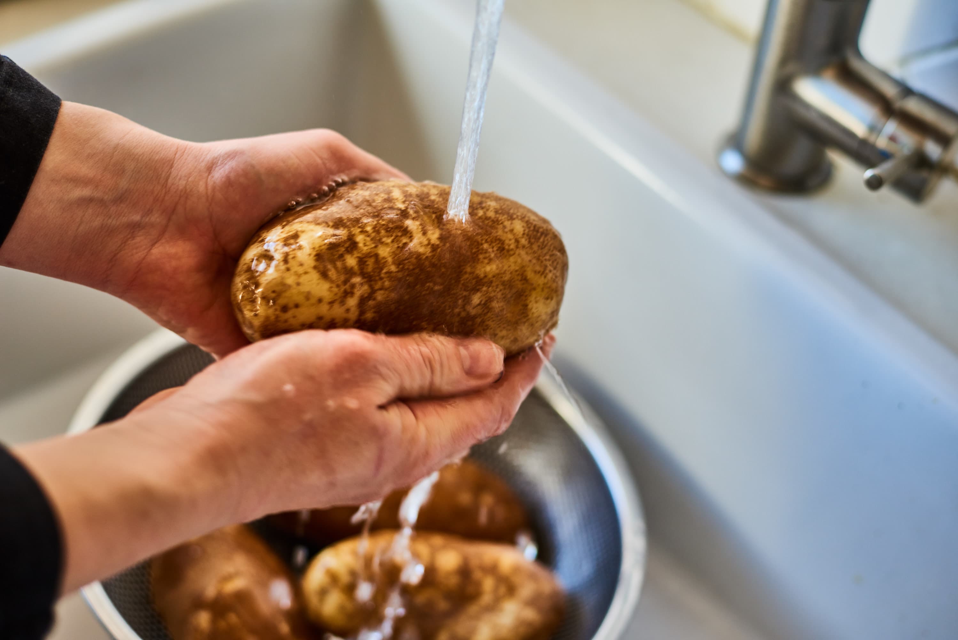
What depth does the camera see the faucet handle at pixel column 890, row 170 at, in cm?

51.8

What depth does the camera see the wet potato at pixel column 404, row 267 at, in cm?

45.7

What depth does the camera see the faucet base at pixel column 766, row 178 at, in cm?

60.9

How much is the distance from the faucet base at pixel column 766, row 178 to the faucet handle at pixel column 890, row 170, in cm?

9.7

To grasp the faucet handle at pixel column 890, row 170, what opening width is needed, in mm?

10

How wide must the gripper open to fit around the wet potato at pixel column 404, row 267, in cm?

5.9

